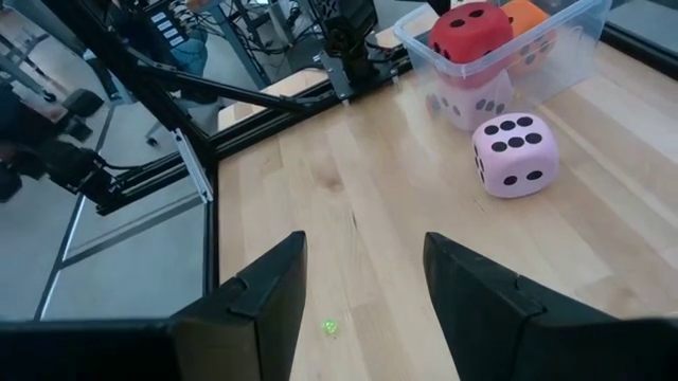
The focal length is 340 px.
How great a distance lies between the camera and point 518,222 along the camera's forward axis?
422mm

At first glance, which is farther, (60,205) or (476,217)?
(60,205)

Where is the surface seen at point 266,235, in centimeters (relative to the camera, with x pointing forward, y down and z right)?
(55.8, 7.7, -11.4)

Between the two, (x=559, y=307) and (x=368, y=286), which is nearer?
(x=559, y=307)

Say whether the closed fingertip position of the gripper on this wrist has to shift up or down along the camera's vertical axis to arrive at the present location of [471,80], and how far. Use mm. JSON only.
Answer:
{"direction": "up", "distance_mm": 158}

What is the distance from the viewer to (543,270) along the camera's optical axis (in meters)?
0.380

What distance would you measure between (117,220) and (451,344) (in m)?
2.443

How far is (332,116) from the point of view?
0.684 meters

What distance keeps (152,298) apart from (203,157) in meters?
1.255

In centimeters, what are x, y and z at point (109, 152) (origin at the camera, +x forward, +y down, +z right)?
(275.9, -28.5, -183.7)

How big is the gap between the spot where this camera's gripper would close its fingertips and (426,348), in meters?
0.321

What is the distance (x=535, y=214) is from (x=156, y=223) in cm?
184.7

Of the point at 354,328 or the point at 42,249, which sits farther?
the point at 42,249

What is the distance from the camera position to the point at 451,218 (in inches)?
18.05

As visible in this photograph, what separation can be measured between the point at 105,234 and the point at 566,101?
2.363 m

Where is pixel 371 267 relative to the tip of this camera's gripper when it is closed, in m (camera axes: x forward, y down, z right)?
(0.348, 0.087, 0.035)

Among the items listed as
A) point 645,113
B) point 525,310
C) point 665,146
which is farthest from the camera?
point 645,113

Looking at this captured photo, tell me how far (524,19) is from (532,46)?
50 mm

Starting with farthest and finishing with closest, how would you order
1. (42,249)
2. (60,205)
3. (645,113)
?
(60,205) > (42,249) > (645,113)

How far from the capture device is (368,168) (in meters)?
0.566

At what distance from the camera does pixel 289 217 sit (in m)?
0.564

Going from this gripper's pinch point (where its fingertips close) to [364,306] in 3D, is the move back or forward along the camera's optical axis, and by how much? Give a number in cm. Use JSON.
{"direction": "forward", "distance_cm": 32.0}

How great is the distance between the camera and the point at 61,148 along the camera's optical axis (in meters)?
0.657

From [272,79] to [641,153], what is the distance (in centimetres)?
197.9

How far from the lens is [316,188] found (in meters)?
0.581

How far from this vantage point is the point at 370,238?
1.588 ft

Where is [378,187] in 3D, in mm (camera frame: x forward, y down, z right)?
(534, -1, 65)
